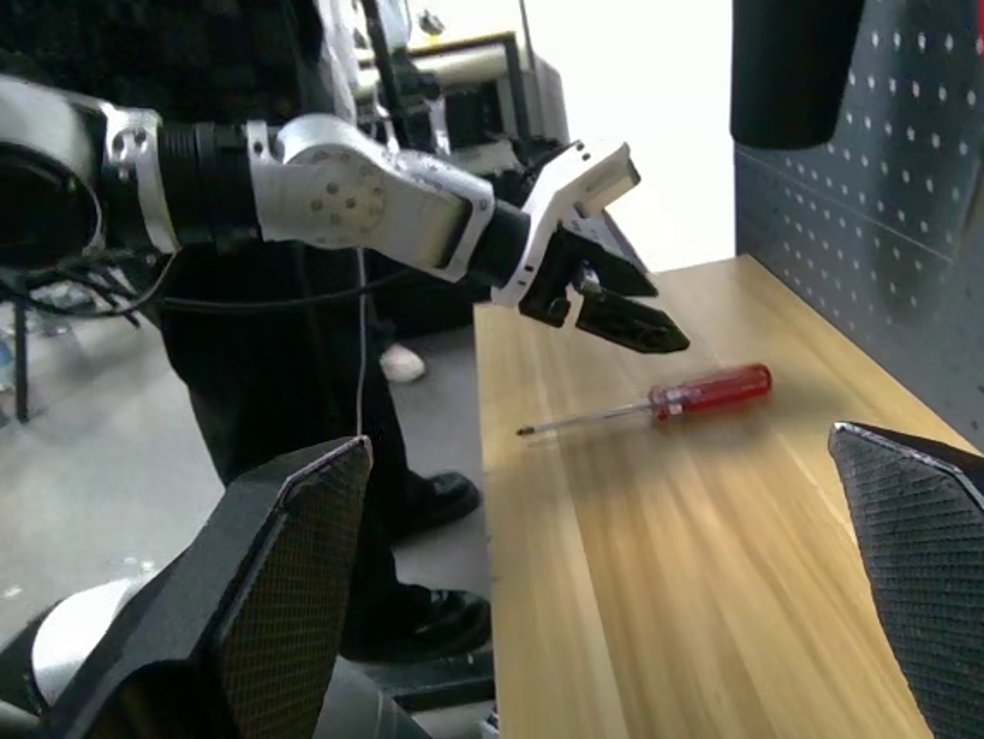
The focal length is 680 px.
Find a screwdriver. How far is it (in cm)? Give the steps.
Location: (727, 387)
Edges: (525, 436), (771, 378)
Size in the image = √((771 - 525)² + (436 - 378)²) = 253 px
Actual size ≈ 18.3 cm
Depth = focal length · actual size / size in the image = 680 · 18.3 / 253 = 49.2 cm
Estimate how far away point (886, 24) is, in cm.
39.5
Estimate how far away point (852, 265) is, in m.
0.507
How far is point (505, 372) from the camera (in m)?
0.597
